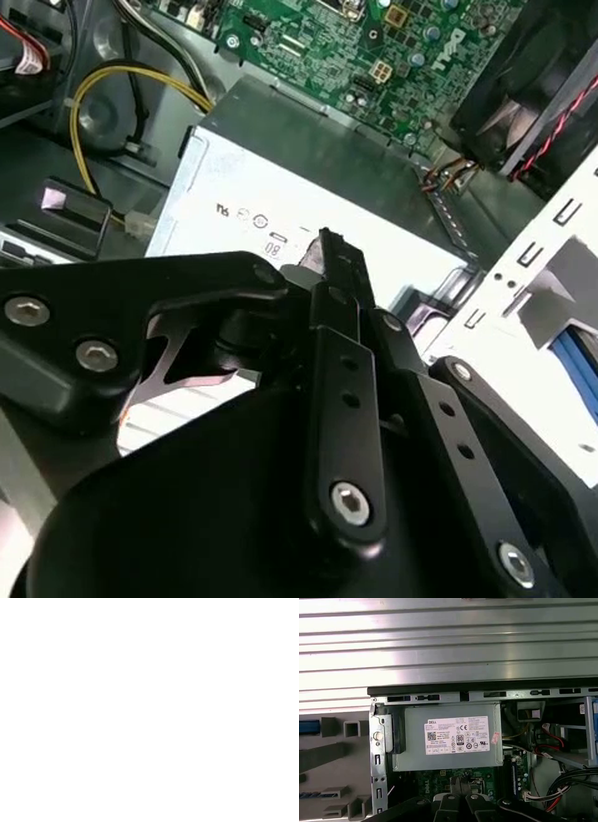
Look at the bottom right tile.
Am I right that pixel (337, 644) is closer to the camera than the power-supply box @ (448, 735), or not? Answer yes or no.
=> no
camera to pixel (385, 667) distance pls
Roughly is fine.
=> 381 mm
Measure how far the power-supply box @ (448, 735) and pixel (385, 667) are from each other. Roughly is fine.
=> 237 mm
